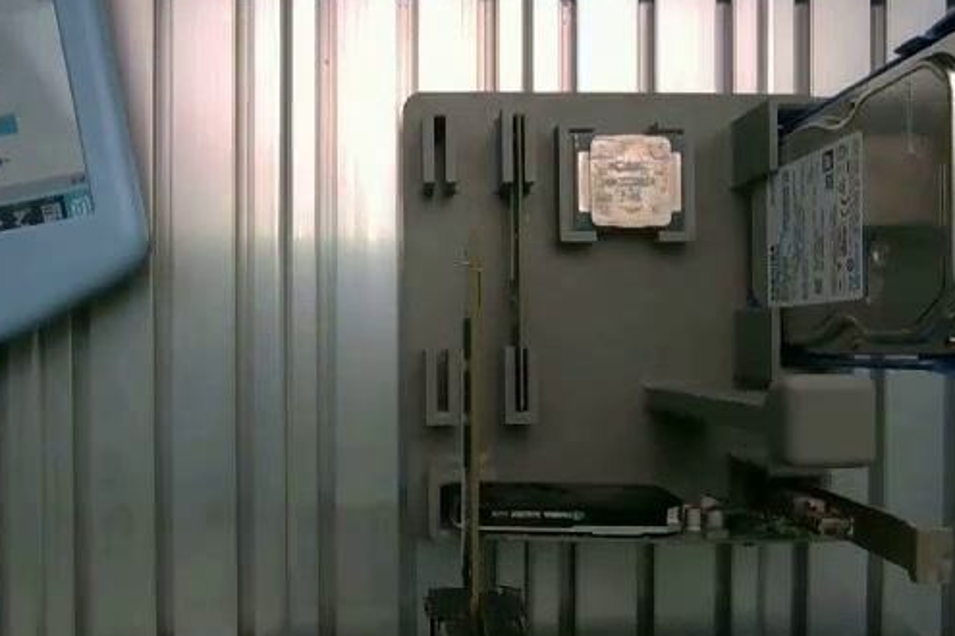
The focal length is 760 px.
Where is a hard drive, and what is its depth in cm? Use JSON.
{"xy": [898, 253], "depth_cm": 25.7}
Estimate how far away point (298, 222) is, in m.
0.371
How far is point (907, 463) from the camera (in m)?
0.385
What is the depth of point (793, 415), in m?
0.236
